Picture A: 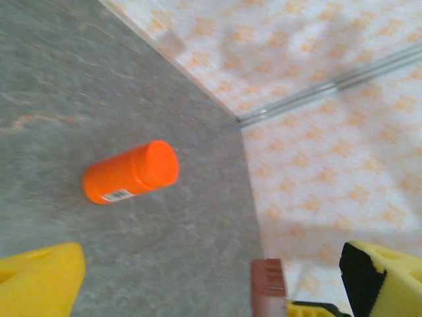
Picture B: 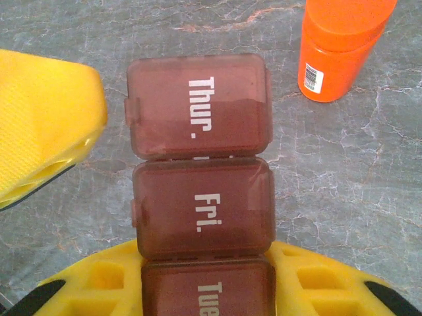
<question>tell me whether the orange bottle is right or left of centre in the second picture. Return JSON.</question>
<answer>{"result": "right"}</answer>
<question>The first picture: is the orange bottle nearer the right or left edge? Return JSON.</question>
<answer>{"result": "left"}</answer>
